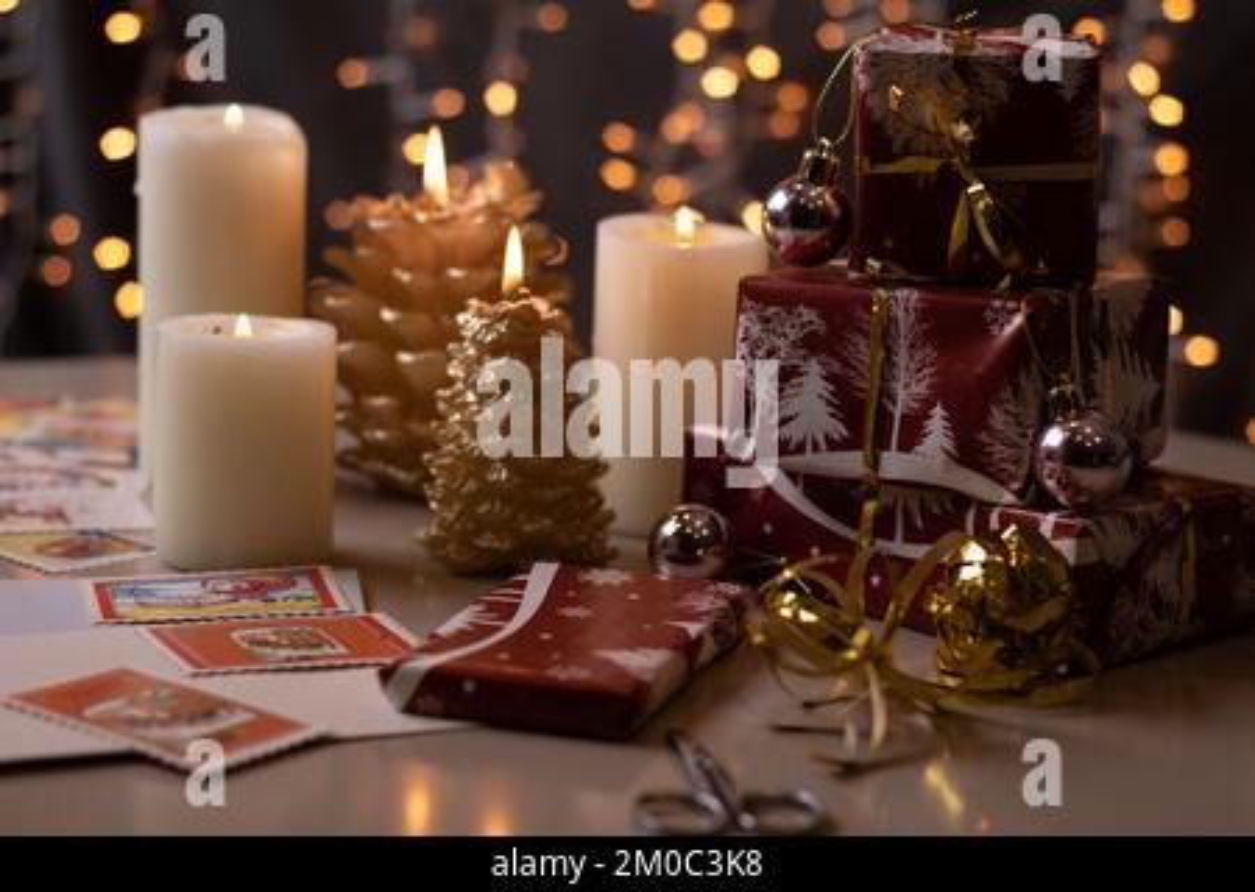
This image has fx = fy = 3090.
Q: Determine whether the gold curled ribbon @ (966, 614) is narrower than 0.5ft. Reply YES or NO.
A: YES
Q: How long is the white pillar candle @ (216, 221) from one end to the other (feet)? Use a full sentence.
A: Taking its longest dimension, the white pillar candle @ (216, 221) measures about 0.5ft.
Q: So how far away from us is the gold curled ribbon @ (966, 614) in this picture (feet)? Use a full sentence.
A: The camera sees the gold curled ribbon @ (966, 614) at a depth of 3.6ft.
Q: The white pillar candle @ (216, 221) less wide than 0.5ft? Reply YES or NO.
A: YES
